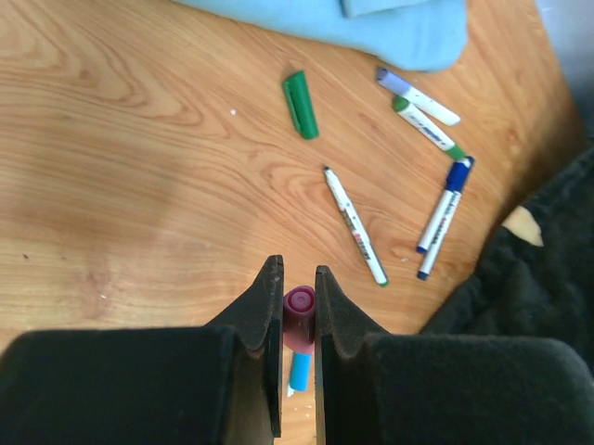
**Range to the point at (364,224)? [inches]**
approx. 11.9 inches

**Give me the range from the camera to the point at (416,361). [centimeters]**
approx. 3.3 centimeters

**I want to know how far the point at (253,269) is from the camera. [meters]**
approx. 0.236 meters

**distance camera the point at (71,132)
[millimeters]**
approx. 158 millimeters

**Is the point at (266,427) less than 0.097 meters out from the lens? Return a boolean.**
true

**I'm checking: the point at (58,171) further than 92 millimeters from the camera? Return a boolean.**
true

